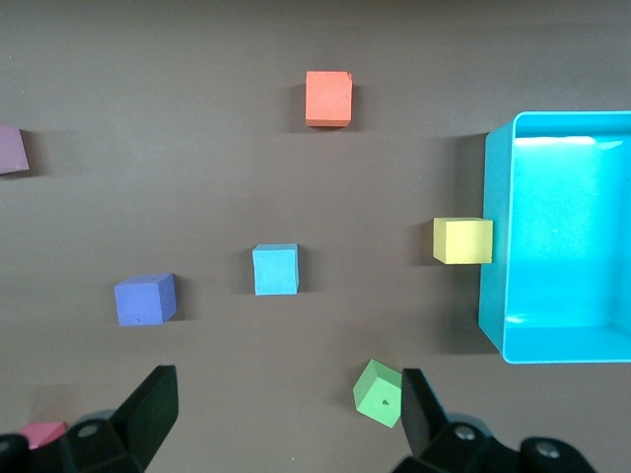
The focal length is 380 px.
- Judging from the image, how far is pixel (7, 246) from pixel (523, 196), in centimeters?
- 78.7 cm
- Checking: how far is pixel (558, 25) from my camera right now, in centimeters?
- 53.7 cm
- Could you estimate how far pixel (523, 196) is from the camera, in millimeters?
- 566 mm
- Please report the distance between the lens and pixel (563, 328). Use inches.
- 23.1 in
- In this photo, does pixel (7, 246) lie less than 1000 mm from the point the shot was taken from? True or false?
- true
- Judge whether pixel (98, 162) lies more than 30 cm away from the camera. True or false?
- true
